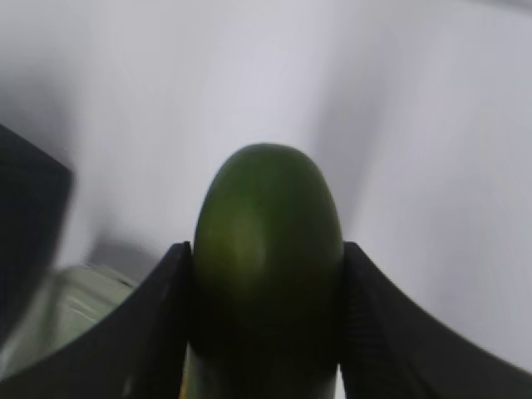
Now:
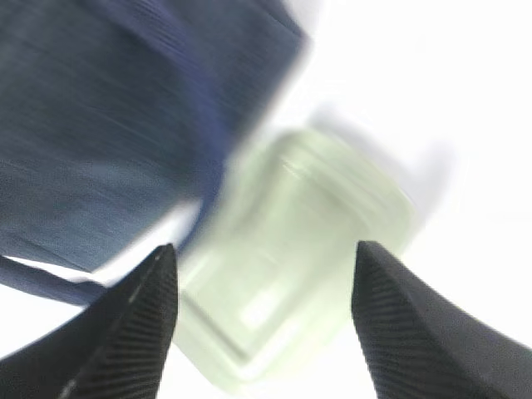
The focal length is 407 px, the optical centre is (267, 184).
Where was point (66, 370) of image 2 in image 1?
on the gripper
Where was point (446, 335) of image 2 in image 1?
on the gripper
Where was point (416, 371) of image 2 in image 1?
on the gripper
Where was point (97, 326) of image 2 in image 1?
on the gripper
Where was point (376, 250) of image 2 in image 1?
on the gripper
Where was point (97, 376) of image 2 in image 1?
on the gripper
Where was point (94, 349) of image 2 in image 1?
on the gripper
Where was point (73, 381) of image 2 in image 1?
on the gripper
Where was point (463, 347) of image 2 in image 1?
on the gripper
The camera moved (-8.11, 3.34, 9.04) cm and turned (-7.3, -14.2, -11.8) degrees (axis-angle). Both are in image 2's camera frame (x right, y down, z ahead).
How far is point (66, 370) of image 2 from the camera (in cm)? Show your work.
Match in image 1: it moves with the camera, so can't triangulate
Estimated depth ≈ 6.2 cm
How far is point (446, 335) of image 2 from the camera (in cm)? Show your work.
Match in image 1: it moves with the camera, so can't triangulate
Estimated depth ≈ 7.3 cm
